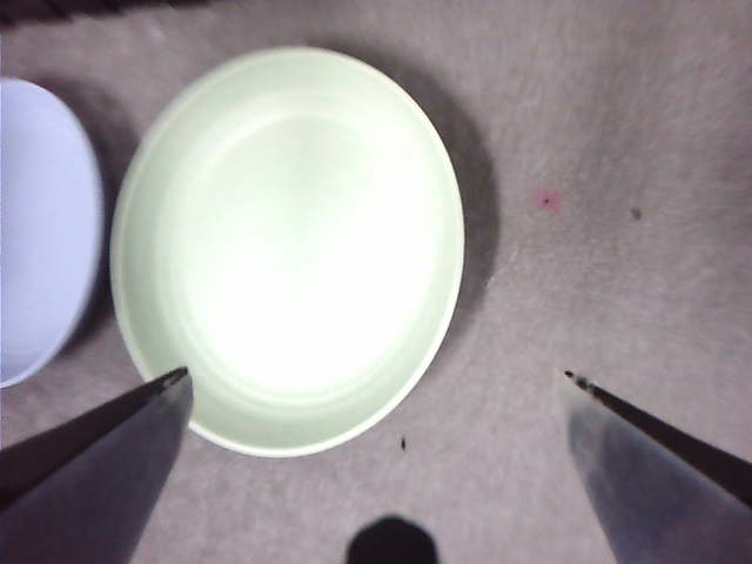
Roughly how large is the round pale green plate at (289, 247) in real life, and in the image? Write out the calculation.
Physical size ~ 19.9 cm
Edge pixels: (287, 47), (287, 456)
Size in the image = 456 - 47 = 409 px
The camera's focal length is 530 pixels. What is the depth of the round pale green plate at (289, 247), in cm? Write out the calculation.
Depth = focal length * physical size / size in the image = 530 * 19.9 / 409 = 25.8 cm
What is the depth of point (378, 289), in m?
0.265
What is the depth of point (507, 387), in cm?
24.0
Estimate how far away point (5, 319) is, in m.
0.358
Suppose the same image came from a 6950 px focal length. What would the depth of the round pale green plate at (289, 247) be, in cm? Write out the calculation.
Depth = focal length * physical size / size in the image = 6950 * 19.9 / 409 = 338.2 cm
